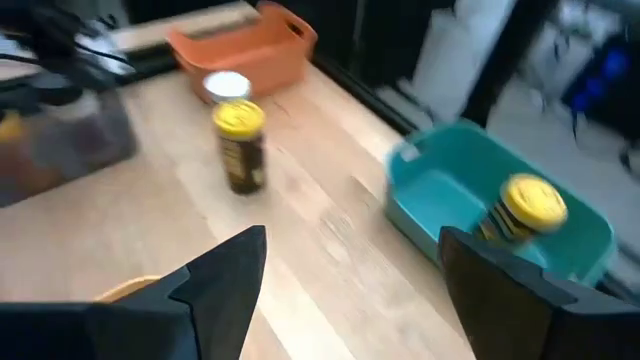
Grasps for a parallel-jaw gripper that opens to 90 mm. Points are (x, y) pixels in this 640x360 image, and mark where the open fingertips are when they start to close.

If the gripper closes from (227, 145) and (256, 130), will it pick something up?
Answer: No

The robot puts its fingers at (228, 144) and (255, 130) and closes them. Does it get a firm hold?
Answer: No

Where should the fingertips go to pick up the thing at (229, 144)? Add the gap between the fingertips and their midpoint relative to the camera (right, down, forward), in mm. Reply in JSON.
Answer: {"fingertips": [[207, 140], [273, 132]], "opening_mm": 70, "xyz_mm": [-88, -49, 350]}

